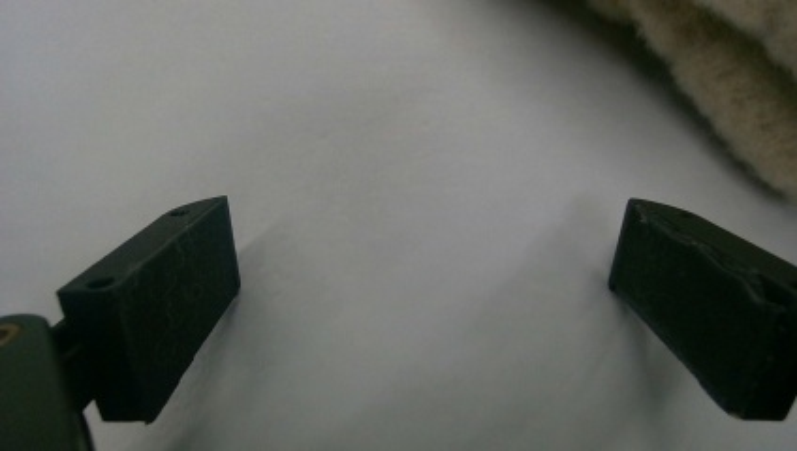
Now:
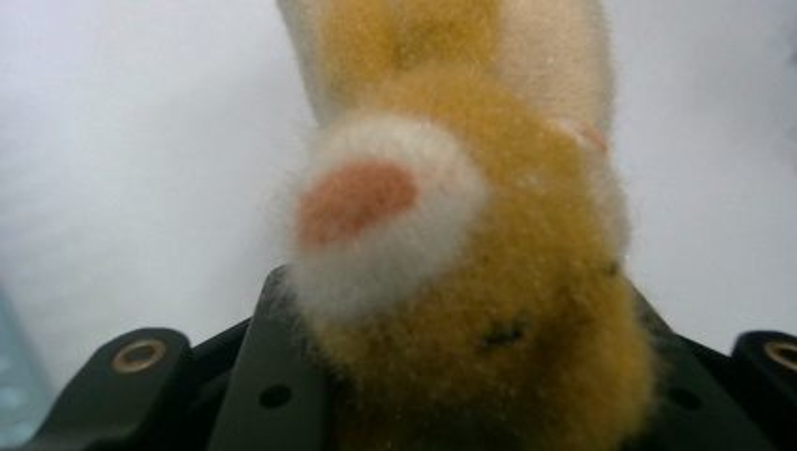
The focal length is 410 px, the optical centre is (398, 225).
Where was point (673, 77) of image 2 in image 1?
out of view
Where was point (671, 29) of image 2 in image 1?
out of view
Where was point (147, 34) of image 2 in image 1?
out of view
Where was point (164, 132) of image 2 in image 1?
out of view
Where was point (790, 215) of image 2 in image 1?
out of view
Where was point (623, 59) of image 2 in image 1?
out of view
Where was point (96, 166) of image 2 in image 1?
out of view
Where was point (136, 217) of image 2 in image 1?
out of view
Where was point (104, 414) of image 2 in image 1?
on the gripper
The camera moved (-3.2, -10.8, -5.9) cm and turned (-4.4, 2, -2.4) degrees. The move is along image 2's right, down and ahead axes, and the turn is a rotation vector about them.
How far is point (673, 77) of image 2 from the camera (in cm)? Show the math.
In image 1: out of view, so can't triangulate
Depth ≈ 23.2 cm
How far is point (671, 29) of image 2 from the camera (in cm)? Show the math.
In image 1: out of view, so can't triangulate
Depth ≈ 24.4 cm
